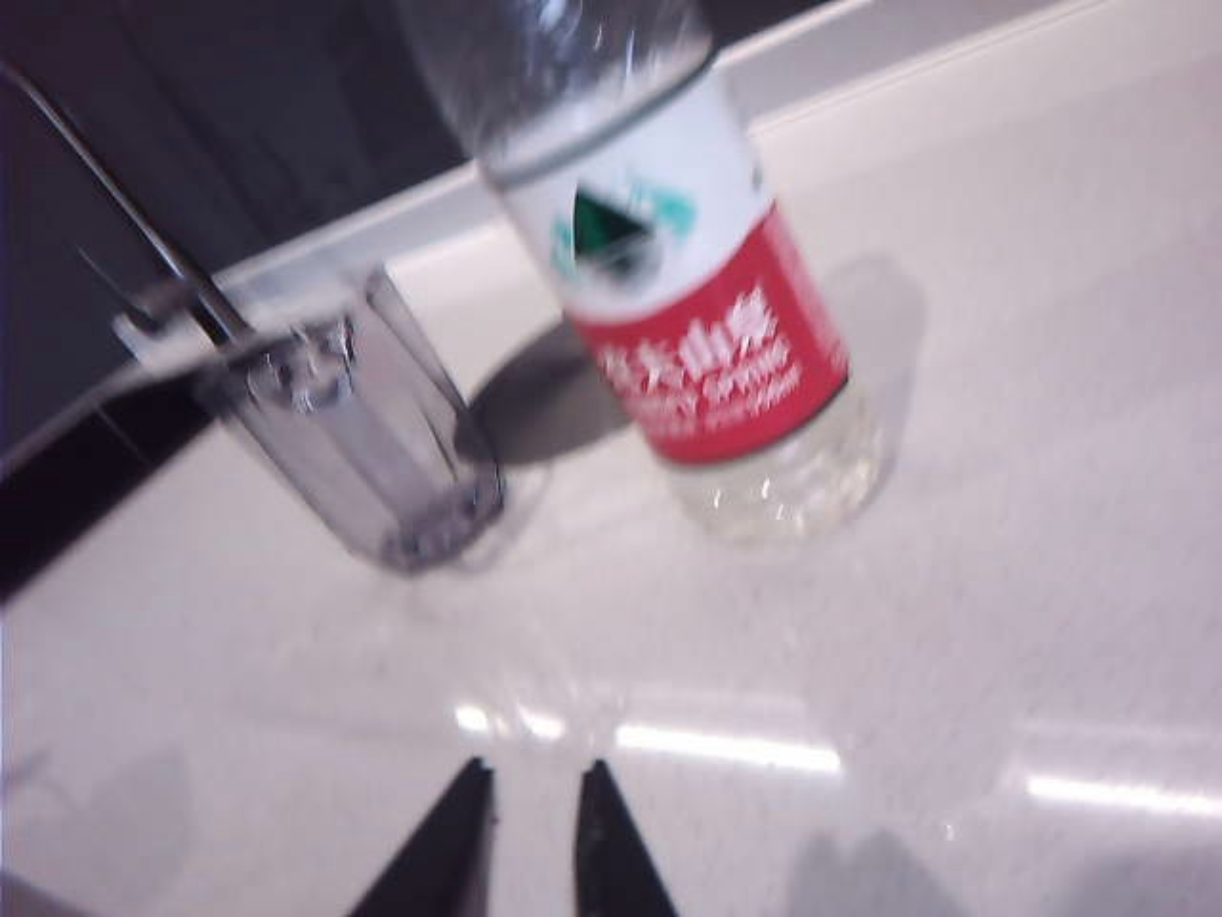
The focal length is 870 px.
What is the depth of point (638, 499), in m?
0.329
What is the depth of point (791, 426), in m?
0.232
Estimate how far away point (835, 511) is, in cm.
25.5
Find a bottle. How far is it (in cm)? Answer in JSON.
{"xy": [592, 113], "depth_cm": 19.4}
